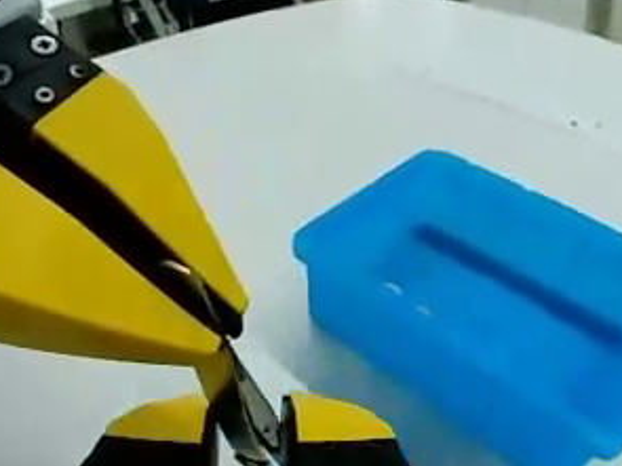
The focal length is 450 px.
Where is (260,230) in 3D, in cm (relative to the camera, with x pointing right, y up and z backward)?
(-3.3, 0.1, -29.1)

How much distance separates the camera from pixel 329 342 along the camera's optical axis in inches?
8.68

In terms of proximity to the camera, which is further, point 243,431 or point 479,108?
point 479,108

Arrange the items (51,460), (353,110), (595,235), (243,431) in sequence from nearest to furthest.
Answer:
1. (243,431)
2. (51,460)
3. (595,235)
4. (353,110)

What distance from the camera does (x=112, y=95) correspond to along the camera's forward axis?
6.5 centimetres

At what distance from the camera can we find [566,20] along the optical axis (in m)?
2.005

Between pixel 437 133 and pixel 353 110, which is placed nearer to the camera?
pixel 437 133

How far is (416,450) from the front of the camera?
0.567 ft

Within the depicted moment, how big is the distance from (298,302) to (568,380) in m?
0.152

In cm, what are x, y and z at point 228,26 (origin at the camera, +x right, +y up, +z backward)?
(-14.9, 38.7, -76.3)

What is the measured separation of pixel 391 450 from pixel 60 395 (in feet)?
0.585

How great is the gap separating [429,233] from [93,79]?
0.791 feet

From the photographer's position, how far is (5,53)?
2.28 inches

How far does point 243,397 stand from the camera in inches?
3.33

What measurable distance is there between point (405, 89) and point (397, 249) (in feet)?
0.923

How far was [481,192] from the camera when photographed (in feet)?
0.808

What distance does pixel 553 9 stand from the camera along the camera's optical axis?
79.66 inches

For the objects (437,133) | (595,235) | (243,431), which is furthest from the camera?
(437,133)

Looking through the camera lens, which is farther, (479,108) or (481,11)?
(481,11)

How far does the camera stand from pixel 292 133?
401 millimetres

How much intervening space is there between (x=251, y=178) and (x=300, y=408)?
0.861 feet

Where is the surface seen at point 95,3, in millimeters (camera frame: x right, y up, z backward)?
(-980, 1054, -1685)

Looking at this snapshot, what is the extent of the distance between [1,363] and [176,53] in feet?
1.876
